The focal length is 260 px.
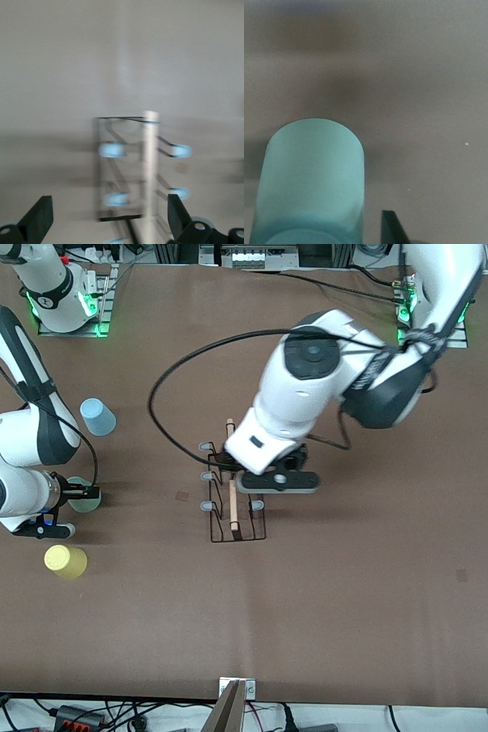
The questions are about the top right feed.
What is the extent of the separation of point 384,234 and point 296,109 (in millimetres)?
97

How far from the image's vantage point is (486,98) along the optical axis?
194mm

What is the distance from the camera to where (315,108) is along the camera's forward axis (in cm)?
18.0

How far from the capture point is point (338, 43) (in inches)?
6.42

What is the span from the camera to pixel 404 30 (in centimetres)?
16.5

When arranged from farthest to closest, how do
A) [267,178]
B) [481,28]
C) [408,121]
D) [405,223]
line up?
[405,223] > [408,121] > [481,28] > [267,178]

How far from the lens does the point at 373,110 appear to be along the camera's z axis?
0.613 feet

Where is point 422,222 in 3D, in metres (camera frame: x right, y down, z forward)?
(0.050, 0.090, 0.241)

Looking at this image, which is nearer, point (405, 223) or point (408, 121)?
point (408, 121)

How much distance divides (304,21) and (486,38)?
11.4cm

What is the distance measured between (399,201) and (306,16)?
0.163 metres

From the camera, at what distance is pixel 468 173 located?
222 mm

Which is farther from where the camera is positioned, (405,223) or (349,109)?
(405,223)

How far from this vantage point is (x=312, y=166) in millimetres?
144

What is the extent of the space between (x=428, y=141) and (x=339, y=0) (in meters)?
0.117

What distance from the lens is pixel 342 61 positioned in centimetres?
16.8

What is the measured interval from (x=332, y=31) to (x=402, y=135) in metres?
0.089

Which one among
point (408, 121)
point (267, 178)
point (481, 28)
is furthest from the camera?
point (408, 121)

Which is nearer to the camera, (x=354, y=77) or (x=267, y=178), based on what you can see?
(x=267, y=178)

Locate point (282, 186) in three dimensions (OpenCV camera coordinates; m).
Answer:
(-0.043, 0.034, 0.132)

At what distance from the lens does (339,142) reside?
17.2 centimetres

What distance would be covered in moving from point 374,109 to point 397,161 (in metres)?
0.049

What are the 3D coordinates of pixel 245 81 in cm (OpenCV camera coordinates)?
(-8.0, -2.7, 16.5)
